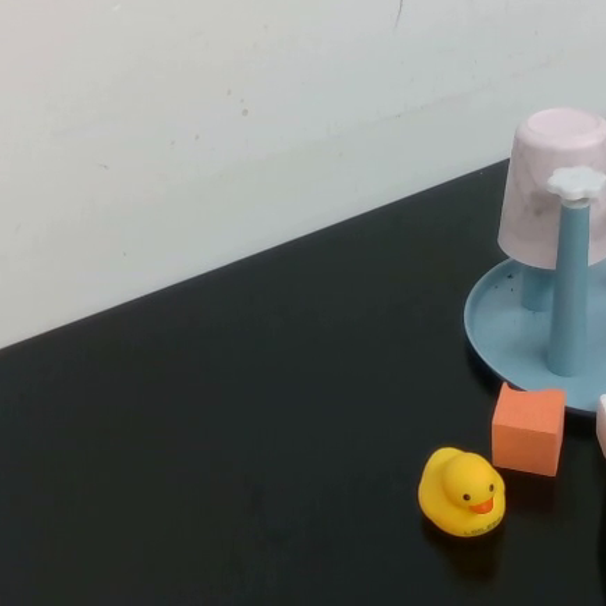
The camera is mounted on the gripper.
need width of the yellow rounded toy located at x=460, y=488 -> 45 mm.
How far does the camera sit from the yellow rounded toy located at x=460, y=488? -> 425 mm.
